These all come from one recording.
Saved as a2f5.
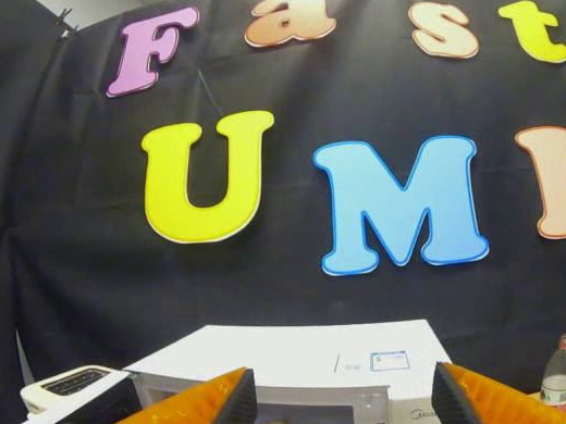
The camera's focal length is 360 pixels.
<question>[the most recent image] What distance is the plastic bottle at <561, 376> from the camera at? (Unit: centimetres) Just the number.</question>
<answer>34.7</answer>
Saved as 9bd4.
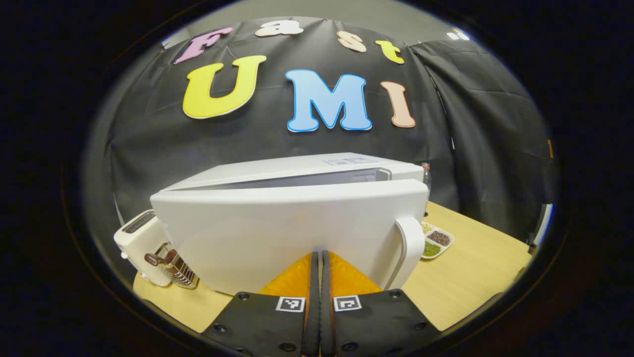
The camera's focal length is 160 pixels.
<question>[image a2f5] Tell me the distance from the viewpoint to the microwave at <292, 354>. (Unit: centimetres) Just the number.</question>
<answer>44.2</answer>
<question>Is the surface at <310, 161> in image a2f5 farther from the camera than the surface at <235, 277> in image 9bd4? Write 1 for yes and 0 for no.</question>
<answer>1</answer>
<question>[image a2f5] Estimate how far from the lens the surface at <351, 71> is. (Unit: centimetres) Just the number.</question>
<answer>74.2</answer>
